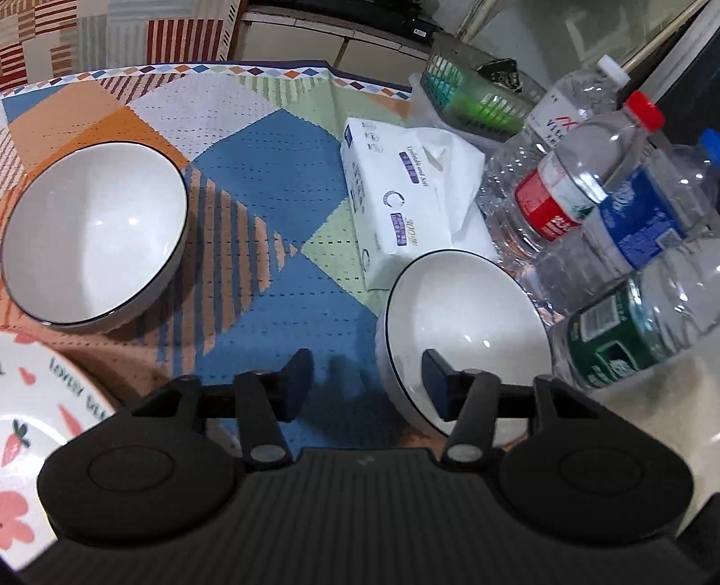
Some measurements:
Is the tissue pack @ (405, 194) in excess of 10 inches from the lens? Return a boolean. False
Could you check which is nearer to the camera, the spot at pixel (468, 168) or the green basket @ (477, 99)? The spot at pixel (468, 168)
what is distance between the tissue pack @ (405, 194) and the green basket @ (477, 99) 6.0 inches
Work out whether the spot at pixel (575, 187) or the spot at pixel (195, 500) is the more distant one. The spot at pixel (575, 187)
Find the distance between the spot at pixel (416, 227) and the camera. 8.2 inches
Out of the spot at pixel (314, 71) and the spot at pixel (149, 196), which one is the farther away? The spot at pixel (314, 71)
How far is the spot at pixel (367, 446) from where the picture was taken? 7.2 inches
